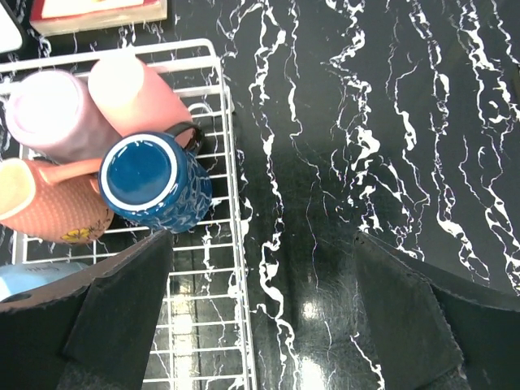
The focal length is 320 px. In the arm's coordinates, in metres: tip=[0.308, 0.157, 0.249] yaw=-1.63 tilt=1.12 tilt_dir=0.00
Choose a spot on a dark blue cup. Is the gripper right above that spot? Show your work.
Dark blue cup: pixel (154, 183)
Where the gripper would land: (285, 263)
Gap right in the picture ≈ -0.105 m
Gap up in the picture ≈ 0.064 m
Picture right, in the arm's axes = (cos(yaw), sin(yaw)) = (cos(-1.63), sin(-1.63)) = (-0.059, -0.998)
Picture up, in the arm's axes = (-sin(yaw), cos(yaw)) = (0.998, -0.059)
Move = gap right × picture right + gap up × picture up = -0.105 × (-0.059, -0.998) + 0.064 × (0.998, -0.059) = (0.070, 0.101) m
New position = tip + move = (0.308, 0.157) + (0.070, 0.101) = (0.378, 0.258) m
Length of the move = √(0.070² + 0.101²) = 0.123 m
Lined up (within 0.02 m)? 0.123 ≥ 0.02, so no
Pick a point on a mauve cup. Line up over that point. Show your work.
Mauve cup: pixel (53, 117)
Where the gripper would land: (285, 263)
Gap right in the picture ≈ -0.210 m
Gap up in the picture ≈ 0.131 m
Picture right, in the arm's axes = (cos(yaw), sin(yaw)) = (cos(-1.63), sin(-1.63)) = (-0.059, -0.998)
Picture up, in the arm's axes = (-sin(yaw), cos(yaw)) = (0.998, -0.059)
Move = gap right × picture right + gap up × picture up = -0.210 × (-0.059, -0.998) + 0.131 × (0.998, -0.059) = (0.143, 0.202) m
New position = tip + move = (0.308, 0.157) + (0.143, 0.202) = (0.451, 0.359) m
Length of the move = √(0.143² + 0.202²) = 0.247 m
Lined up before the move (within 0.02 m)? 0.247 ≥ 0.02, so no
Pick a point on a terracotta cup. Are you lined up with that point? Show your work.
Terracotta cup: pixel (51, 202)
Where the gripper would land: (285, 263)
Gap right in the picture ≈ -0.197 m
Gap up in the picture ≈ 0.047 m
Picture right, in the arm's axes = (cos(yaw), sin(yaw)) = (cos(-1.63), sin(-1.63)) = (-0.059, -0.998)
Picture up, in the arm's axes = (-sin(yaw), cos(yaw)) = (0.998, -0.059)
Move = gap right × picture right + gap up × picture up = -0.197 × (-0.059, -0.998) + 0.047 × (0.998, -0.059) = (0.059, 0.194) m
New position = tip + move = (0.308, 0.157) + (0.059, 0.194) = (0.367, 0.351) m
Length of the move = √(0.059² + 0.194²) = 0.203 m
Lined up (within 0.02 m)? 0.203 ≥ 0.02, so no
